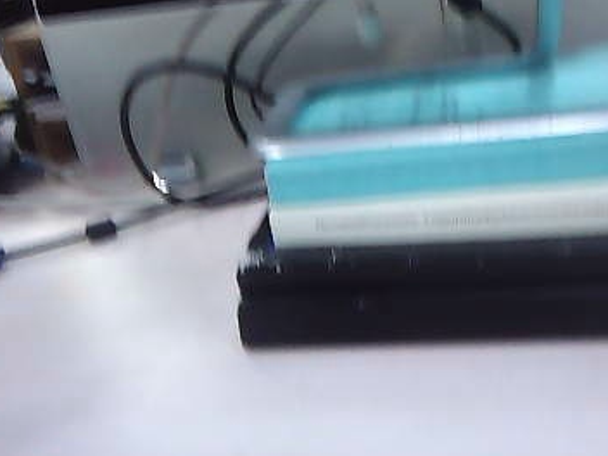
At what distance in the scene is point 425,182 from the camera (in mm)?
429

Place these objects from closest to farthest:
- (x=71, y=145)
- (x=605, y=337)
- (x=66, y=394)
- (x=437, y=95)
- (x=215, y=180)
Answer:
(x=605, y=337) → (x=66, y=394) → (x=437, y=95) → (x=215, y=180) → (x=71, y=145)

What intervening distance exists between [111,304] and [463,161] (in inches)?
10.14

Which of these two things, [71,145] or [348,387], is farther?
[71,145]

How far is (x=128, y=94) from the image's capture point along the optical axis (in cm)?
61.4

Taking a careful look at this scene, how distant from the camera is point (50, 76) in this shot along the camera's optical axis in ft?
2.324

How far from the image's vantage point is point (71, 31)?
68.0 centimetres

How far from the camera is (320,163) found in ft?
1.449

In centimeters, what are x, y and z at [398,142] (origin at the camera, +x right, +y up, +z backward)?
(5.2, 4.7, -43.2)

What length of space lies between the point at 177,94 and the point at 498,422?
1.422 ft

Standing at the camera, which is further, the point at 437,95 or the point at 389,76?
the point at 389,76

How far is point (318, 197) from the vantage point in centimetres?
44.6

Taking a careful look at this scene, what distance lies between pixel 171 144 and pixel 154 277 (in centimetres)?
18.4

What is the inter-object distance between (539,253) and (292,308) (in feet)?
0.450

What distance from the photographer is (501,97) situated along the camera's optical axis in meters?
0.477

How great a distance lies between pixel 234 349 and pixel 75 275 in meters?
0.182

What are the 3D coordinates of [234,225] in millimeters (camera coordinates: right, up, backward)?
(-54, 2, -621)

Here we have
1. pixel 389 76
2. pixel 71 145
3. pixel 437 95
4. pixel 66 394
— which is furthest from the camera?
pixel 71 145

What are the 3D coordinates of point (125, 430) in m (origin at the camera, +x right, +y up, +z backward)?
(-0.089, -0.102, -0.406)

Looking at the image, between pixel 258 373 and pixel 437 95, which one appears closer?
pixel 258 373

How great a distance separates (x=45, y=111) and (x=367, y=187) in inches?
18.23

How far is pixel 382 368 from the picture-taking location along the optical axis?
1.360 feet

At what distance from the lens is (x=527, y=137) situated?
1.346ft
